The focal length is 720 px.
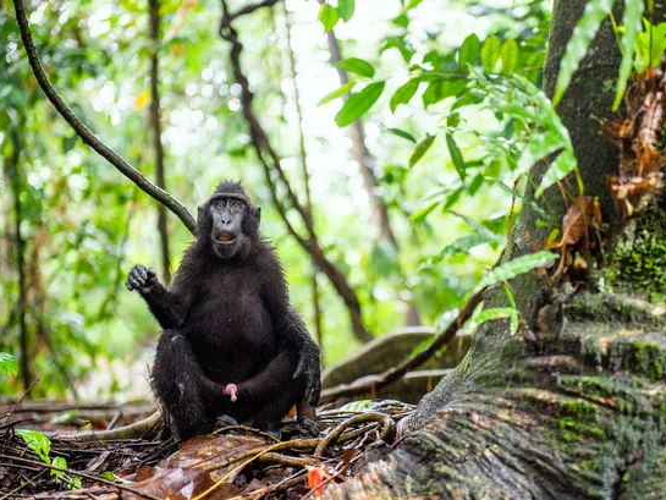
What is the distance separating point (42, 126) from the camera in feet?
35.6

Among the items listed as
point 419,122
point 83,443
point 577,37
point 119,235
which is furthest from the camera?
point 419,122

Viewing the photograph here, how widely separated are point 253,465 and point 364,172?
924cm

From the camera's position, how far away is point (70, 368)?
11.3 m

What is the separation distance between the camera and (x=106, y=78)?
1004 centimetres

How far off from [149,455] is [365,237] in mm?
11190

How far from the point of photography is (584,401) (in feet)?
7.47

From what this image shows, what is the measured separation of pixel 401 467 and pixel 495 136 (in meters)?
2.56

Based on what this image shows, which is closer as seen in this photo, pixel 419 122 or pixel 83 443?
pixel 83 443

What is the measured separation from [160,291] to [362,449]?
2.01m

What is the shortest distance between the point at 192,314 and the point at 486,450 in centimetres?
288

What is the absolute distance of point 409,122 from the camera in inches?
519

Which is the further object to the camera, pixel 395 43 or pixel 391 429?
pixel 395 43

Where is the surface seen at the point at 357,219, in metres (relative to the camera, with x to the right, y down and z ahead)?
(0.59, -0.74, 17.52)

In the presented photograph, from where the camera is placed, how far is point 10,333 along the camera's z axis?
10.3 meters

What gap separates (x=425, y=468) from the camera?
2.45 metres

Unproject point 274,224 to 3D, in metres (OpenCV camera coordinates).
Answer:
(-1.18, -0.52, 14.57)

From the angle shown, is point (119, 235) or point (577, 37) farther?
point (119, 235)

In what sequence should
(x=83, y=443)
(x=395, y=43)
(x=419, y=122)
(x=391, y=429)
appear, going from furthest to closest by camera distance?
(x=419, y=122)
(x=83, y=443)
(x=395, y=43)
(x=391, y=429)

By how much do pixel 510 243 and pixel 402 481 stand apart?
3.39ft

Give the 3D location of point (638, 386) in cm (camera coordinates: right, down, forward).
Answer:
(94, 42, 222)

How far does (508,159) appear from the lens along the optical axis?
10.0 feet

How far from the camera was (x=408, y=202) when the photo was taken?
504 inches
